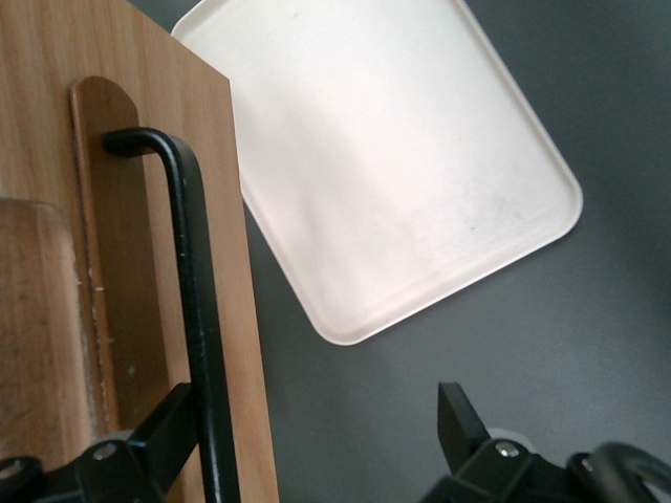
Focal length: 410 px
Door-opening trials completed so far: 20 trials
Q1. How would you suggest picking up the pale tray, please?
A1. Grip its rim and keep it level.

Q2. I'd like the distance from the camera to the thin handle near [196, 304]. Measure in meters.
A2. 0.135 meters

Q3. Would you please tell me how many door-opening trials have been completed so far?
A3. So far, 20 trials have been completed.

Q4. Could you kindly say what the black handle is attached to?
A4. The wooden panel.

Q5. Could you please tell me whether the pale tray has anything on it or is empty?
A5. It looks empty.

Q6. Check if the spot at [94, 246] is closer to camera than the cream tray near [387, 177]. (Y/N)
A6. Y

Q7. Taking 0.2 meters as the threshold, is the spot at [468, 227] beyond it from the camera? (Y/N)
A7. Y

